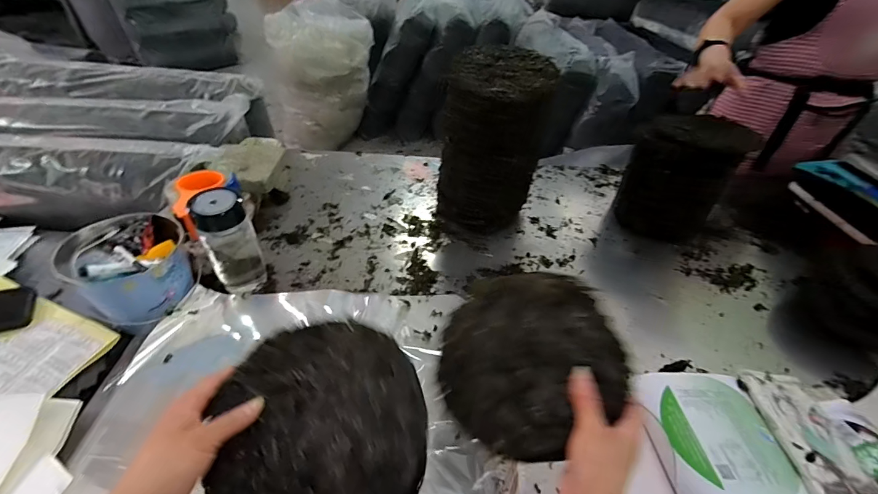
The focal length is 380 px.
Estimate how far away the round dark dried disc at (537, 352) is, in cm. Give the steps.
Edge pixels: (437, 369), (630, 369)
Actual size ≈ 21.4 cm
Apparent size = 630 − 437 = 193 px
Distance from the camera = focal length × actual size / apparent size = 380 × 21.4 / 193 = 42.1 cm
